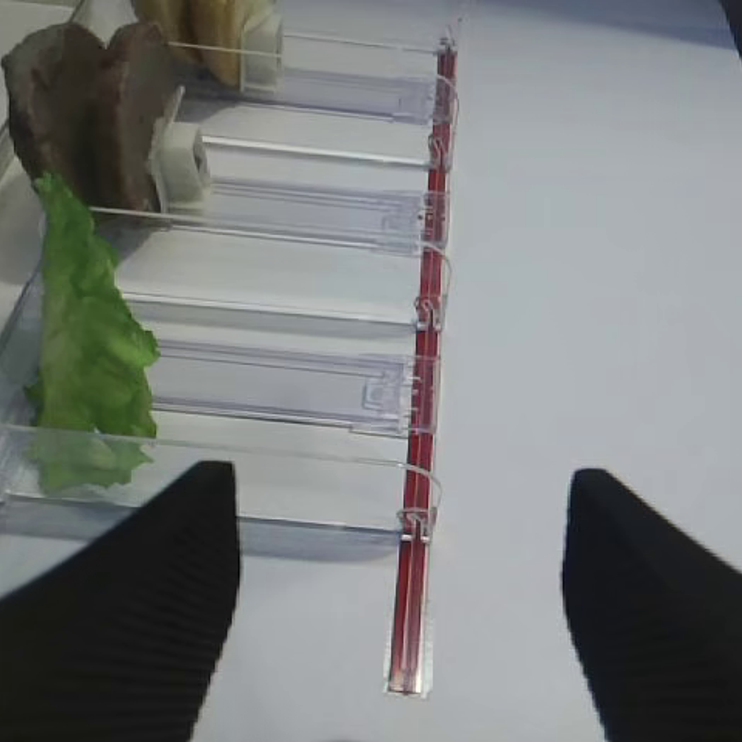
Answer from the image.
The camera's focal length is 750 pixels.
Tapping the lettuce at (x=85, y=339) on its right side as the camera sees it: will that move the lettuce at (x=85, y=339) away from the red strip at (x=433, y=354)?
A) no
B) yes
B) yes
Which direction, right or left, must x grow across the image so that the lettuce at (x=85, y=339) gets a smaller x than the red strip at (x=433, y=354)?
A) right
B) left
A) right
